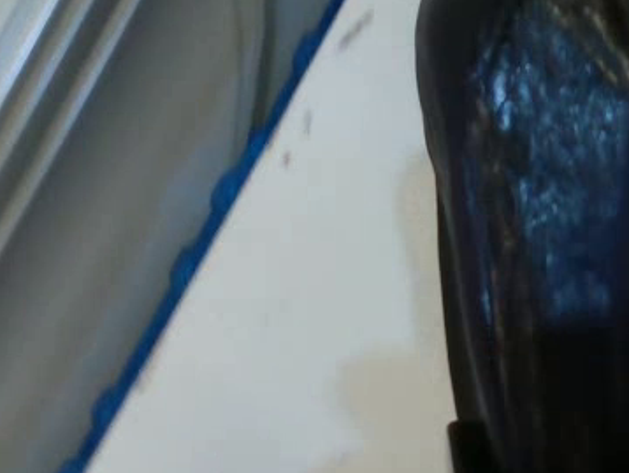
sensor-to-eggplant at (556, 211) distance (m) = 0.154
the surface at (526, 29) distance from the eggplant at (556, 211) (m) = 0.027
viewer distance to the surface at (225, 204) (m) = 0.426
